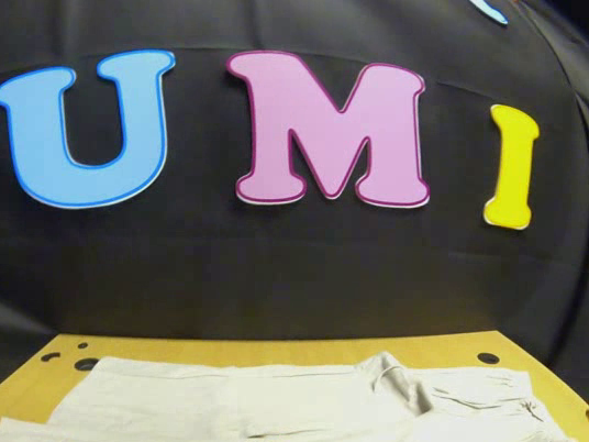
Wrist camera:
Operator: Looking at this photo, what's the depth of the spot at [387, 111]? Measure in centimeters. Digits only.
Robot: 56.6
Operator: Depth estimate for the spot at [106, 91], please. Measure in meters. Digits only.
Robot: 0.484
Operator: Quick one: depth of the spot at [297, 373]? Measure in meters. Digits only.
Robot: 0.545
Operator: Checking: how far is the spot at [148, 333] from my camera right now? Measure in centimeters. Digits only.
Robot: 62.1
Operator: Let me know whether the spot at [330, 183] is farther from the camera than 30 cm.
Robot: Yes
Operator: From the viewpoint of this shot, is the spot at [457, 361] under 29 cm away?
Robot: No
